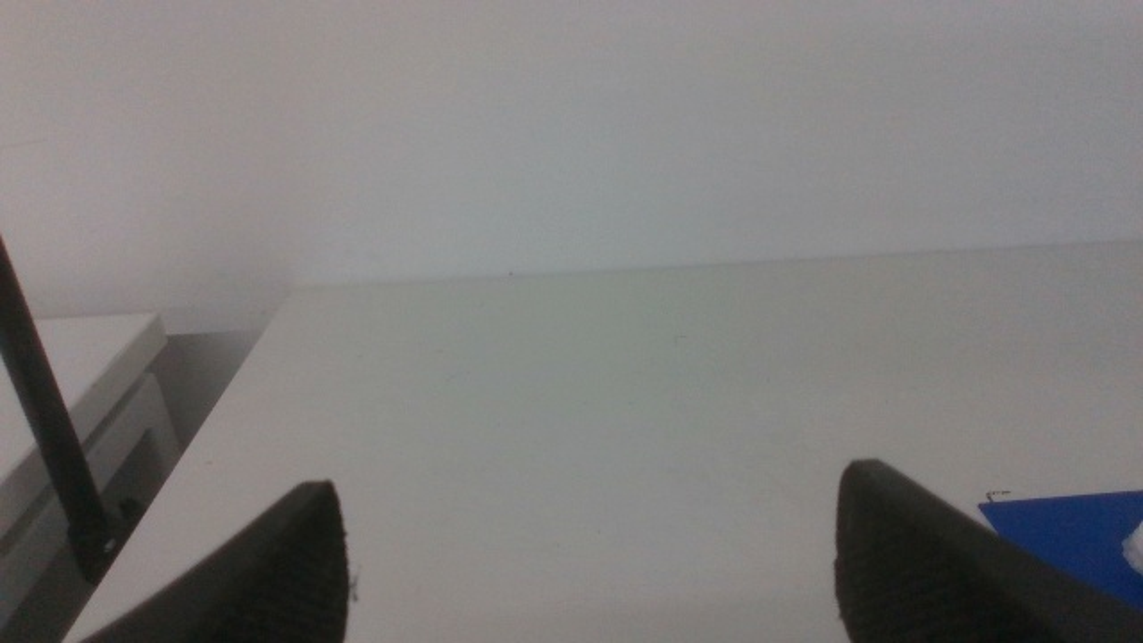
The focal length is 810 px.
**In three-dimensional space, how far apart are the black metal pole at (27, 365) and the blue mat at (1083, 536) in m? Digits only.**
0.493

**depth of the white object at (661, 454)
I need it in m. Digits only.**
0.412

